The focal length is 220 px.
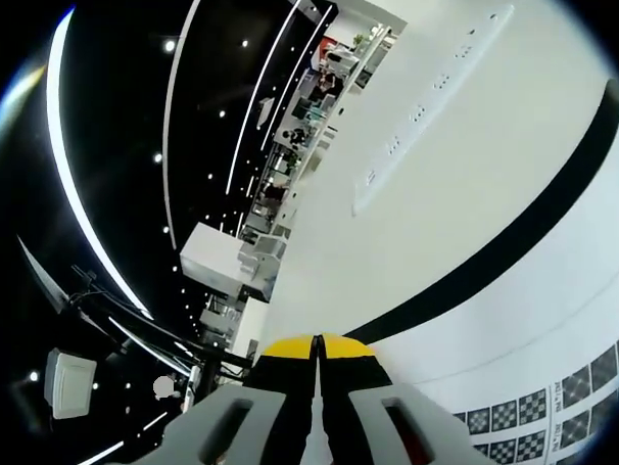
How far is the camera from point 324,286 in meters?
0.201

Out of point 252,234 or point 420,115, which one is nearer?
point 420,115

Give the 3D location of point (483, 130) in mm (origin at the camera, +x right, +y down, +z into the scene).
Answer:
(83, -51, 70)

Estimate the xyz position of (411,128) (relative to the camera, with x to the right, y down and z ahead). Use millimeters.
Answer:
(84, -88, 151)

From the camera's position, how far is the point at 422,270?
87 mm

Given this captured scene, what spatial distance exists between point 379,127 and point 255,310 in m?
1.869

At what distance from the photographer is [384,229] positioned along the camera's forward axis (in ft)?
0.450

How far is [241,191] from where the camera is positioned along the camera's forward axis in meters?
5.305

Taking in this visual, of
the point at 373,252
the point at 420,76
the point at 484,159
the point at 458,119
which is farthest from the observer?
the point at 420,76

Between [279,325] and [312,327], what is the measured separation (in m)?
0.152

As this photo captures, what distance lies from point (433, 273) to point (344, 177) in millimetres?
249

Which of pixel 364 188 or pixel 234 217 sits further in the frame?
pixel 234 217

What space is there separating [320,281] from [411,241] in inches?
5.19

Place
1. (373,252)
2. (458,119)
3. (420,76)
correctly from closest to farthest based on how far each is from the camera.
1. (458,119)
2. (373,252)
3. (420,76)

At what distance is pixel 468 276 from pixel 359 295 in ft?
0.266

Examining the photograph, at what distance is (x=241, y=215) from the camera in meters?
5.341

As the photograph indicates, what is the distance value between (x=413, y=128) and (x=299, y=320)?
223 millimetres

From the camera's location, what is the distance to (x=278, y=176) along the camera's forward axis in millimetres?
5210

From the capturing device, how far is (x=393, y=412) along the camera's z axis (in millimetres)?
46

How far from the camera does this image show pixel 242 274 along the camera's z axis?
4150mm

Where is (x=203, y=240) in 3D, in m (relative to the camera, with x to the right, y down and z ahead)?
(-2.366, 0.164, 4.426)

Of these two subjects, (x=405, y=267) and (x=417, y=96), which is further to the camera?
(x=417, y=96)

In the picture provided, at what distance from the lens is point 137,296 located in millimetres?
2901
